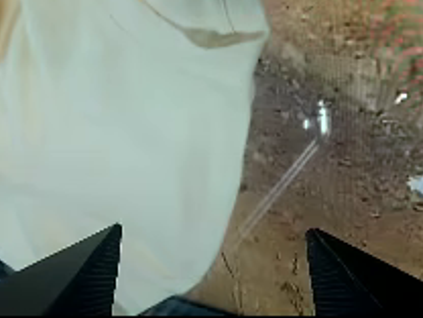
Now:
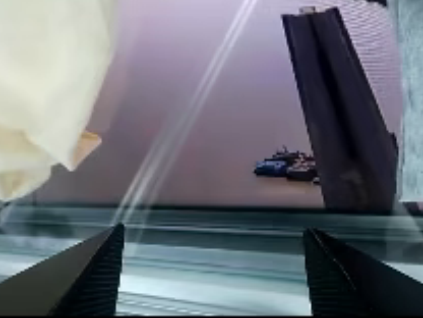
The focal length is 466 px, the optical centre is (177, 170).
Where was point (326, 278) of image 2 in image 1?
on the gripper
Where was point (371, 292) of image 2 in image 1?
on the gripper
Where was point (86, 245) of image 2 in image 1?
on the gripper
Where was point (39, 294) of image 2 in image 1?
on the gripper
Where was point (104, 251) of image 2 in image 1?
on the gripper
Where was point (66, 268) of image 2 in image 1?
on the gripper
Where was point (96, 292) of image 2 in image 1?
on the gripper
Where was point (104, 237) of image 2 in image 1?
on the gripper
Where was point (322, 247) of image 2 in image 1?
on the gripper
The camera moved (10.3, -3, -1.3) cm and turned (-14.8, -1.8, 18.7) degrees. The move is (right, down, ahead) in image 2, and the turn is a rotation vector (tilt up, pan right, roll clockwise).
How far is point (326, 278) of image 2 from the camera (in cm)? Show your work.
In image 1: it moves with the camera, so can't triangulate
Estimated depth ≈ 14.5 cm
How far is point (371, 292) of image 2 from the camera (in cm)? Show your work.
In image 1: it moves with the camera, so can't triangulate
Estimated depth ≈ 11.4 cm
